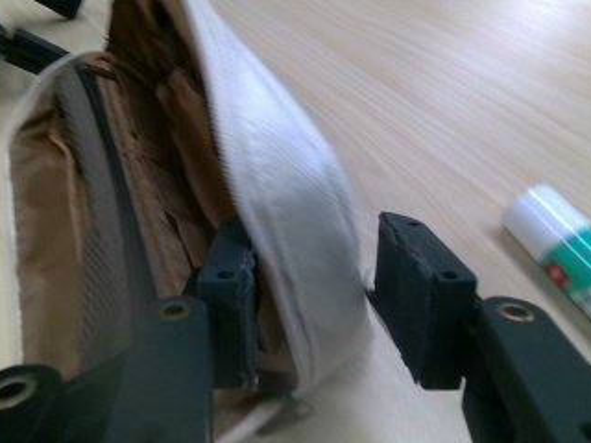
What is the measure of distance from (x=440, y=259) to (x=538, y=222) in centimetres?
12.3

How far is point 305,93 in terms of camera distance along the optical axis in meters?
0.270

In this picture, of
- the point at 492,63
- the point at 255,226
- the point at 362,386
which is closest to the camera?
the point at 255,226

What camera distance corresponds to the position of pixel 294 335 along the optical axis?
93 mm

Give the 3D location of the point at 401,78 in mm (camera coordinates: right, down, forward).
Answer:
(73, -98, 277)

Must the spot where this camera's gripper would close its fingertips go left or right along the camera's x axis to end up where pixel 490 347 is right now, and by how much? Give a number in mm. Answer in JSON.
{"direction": "right", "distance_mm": 26}

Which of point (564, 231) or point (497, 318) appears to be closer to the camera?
point (497, 318)

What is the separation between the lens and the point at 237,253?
0.084 m

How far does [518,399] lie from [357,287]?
52 mm

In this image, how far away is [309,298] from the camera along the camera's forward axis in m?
0.094

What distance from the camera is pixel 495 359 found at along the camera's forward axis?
0.205 feet

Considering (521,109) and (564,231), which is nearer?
(564,231)

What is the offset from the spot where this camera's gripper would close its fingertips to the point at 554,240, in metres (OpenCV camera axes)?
(0.104, 0.000, 0.059)

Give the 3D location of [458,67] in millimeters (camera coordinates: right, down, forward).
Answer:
(114, -108, 283)

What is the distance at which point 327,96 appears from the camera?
0.267 metres

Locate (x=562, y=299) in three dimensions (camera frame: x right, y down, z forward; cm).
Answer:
(11.7, 3.4, 17.8)

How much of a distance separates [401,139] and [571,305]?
0.398 feet

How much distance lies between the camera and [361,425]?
0.151m

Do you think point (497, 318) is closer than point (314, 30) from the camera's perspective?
Yes

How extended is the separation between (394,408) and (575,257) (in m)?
0.096

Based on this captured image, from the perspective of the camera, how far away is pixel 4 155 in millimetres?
240

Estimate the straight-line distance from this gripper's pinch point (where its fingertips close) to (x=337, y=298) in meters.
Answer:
0.018

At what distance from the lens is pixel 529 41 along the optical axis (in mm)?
300

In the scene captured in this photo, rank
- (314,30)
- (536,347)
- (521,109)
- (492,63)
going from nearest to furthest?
(536,347)
(521,109)
(492,63)
(314,30)

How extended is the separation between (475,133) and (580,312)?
4.53 inches

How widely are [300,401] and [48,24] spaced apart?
0.368 meters

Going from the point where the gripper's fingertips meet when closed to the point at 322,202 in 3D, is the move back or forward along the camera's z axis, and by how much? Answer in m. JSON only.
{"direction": "back", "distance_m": 0.018}
